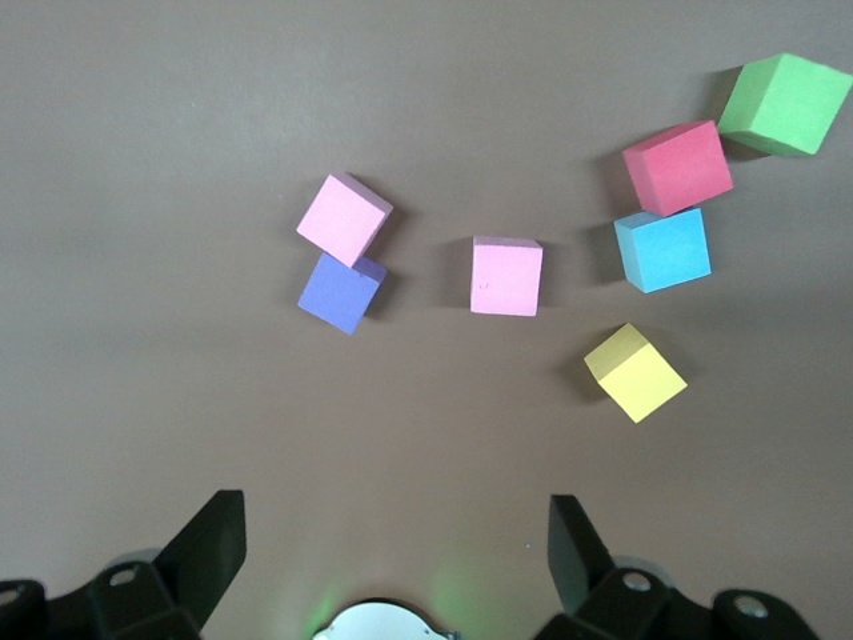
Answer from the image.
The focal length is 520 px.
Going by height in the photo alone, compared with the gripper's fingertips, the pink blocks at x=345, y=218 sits higher.
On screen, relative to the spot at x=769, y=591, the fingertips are higher.
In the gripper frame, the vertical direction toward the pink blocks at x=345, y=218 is up.
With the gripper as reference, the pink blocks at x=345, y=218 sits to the left.
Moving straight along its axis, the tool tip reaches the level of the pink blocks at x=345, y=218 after 30.6 centimeters.
